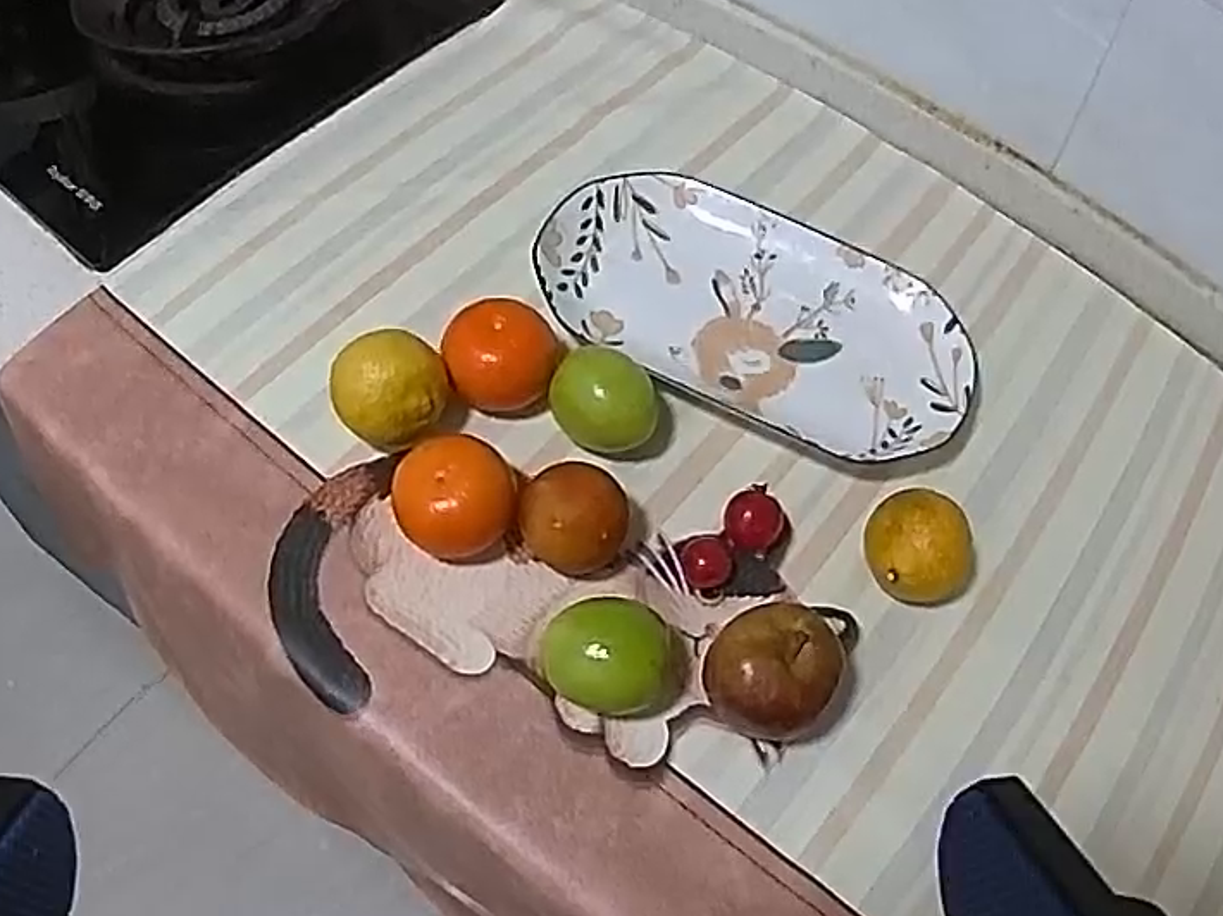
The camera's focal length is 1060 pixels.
Which appears later when sweeping across the photo from left to right, the green apple @ (603, 396) or the lone yellow citrus? the lone yellow citrus
Suppose the picture is spun 180°: on which side of the brownish fruit @ (574, 517) does the reddish-brown apple @ (772, 668) land, left or right? left
Would turning the camera right reduce the error in centring the lone yellow citrus? yes
If the aim is to nudge the brownish fruit @ (574, 517) so it ends up nearer the reddish-brown apple @ (772, 668), should the gripper contact the brownish fruit @ (574, 517) on its right or left side from the camera's perspective? left
